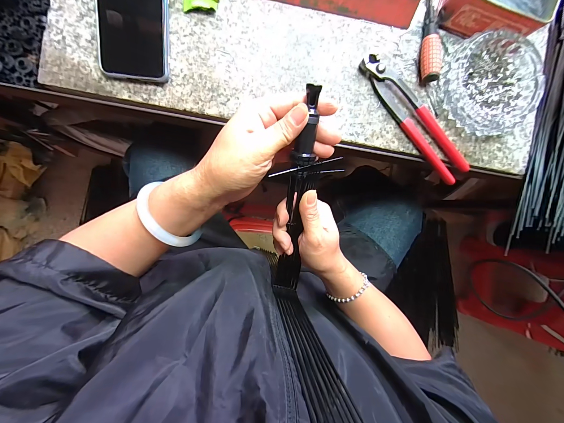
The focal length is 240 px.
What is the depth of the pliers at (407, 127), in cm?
31.0
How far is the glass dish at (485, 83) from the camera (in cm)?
30.4
